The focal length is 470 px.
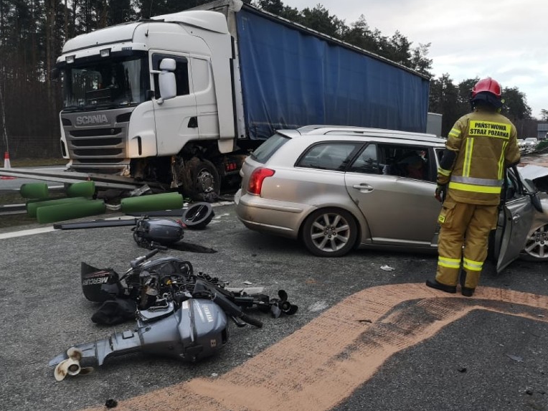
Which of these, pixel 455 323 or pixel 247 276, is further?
pixel 247 276

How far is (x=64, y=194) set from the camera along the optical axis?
10.1 m

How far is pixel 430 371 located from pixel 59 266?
3812 millimetres

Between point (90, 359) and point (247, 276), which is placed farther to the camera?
point (247, 276)

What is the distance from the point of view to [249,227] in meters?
5.46

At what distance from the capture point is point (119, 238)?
20.4ft

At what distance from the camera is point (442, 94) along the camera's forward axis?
229 ft

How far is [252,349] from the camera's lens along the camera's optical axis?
3.11 meters

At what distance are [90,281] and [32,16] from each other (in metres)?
34.2

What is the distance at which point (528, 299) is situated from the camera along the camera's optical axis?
13.9 feet

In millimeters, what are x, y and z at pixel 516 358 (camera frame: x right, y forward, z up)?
(1615, 3060, -1021)

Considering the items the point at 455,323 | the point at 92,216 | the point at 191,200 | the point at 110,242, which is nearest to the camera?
the point at 455,323

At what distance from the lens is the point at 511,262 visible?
16.6ft

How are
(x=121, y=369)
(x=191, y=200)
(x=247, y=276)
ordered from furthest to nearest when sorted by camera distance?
(x=191, y=200)
(x=247, y=276)
(x=121, y=369)

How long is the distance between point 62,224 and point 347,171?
4412mm

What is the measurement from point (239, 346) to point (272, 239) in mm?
2980

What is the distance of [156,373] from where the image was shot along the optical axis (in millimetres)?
2789

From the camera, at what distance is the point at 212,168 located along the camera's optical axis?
981 cm

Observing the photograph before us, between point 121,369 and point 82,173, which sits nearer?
point 121,369

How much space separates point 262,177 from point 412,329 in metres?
2.50

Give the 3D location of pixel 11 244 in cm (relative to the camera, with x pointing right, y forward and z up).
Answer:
(-328, 584, -49)

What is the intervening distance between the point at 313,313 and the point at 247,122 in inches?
262

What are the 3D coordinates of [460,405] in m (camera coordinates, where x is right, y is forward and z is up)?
(1.01, 2.51, -1.09)
